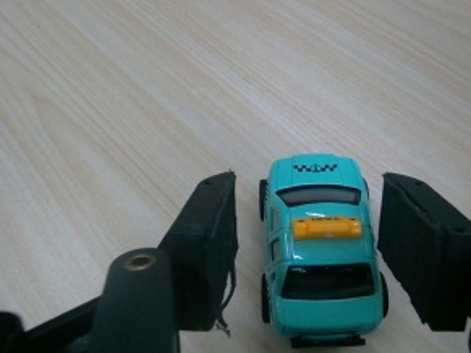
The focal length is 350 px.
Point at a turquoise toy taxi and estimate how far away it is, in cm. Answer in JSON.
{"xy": [324, 287], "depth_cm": 10.6}
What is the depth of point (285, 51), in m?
0.19
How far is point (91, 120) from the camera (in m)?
0.17
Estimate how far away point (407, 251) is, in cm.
8.4
